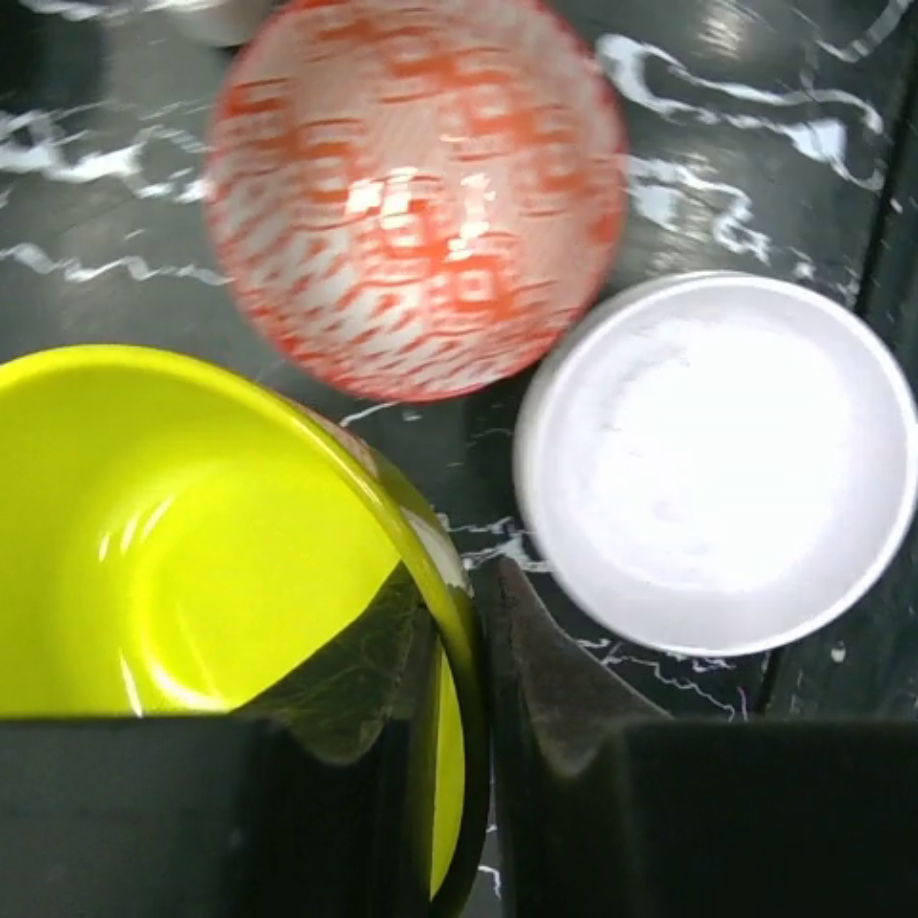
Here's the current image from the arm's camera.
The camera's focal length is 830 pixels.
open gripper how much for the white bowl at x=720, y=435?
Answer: The width across the white bowl at x=720, y=435 works out to 4.3 inches.
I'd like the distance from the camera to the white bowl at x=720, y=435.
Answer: Seen from the camera, the white bowl at x=720, y=435 lies at a depth of 10.7 inches.
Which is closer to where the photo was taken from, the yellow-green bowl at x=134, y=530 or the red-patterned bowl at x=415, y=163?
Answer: Of the yellow-green bowl at x=134, y=530 and the red-patterned bowl at x=415, y=163, the lower depth value goes to the yellow-green bowl.
